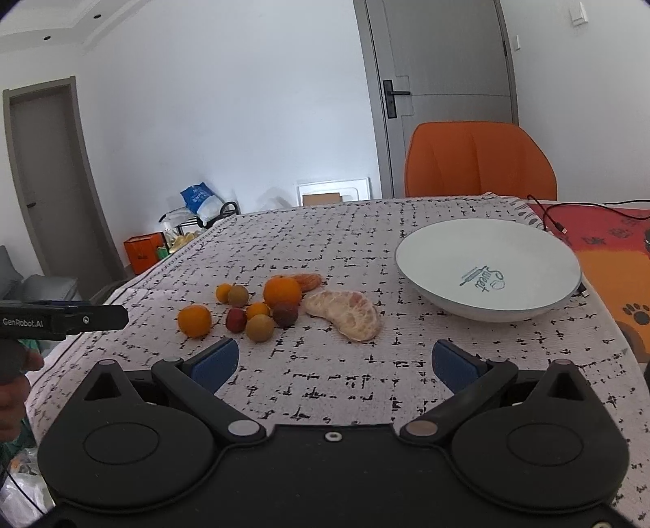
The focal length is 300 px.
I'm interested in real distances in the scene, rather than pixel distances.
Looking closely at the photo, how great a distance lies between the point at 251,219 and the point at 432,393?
1.831 ft

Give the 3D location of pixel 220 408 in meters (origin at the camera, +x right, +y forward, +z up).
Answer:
(-0.027, 0.063, -0.033)

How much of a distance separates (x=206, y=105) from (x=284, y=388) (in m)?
2.094

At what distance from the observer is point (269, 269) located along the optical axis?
0.411 meters

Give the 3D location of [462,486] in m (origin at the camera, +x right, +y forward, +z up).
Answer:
(0.022, 0.038, -0.037)

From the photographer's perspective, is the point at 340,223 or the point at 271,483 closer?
the point at 271,483

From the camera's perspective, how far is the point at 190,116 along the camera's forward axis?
176.9 centimetres

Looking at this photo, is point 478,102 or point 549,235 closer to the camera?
point 549,235

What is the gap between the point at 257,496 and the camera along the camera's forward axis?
38 millimetres

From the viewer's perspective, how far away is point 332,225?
0.522m

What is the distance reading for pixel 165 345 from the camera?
0.941ft

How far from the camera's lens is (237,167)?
1911mm

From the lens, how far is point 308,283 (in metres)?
0.345

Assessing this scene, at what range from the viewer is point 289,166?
184.4 cm

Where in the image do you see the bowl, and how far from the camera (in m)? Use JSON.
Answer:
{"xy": [488, 270], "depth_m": 0.314}

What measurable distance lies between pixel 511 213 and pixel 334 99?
1.475 meters

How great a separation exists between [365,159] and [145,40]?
199.0 cm

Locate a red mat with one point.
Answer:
(609,236)

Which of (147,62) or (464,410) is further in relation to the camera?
(147,62)
